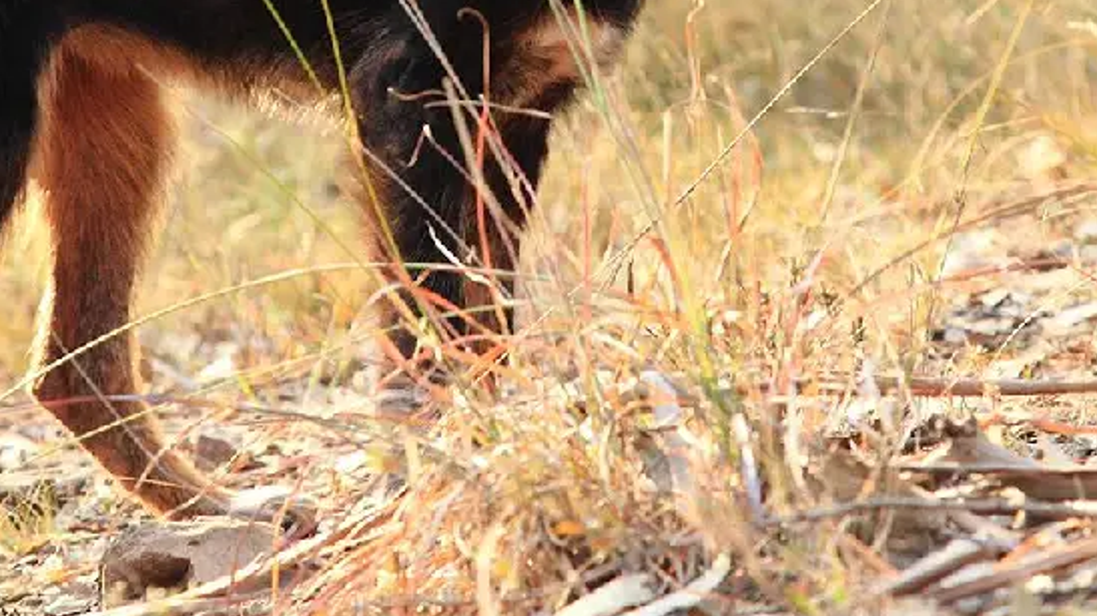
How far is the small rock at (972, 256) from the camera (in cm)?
544.3
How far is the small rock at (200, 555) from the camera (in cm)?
381.8
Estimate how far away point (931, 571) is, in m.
2.691
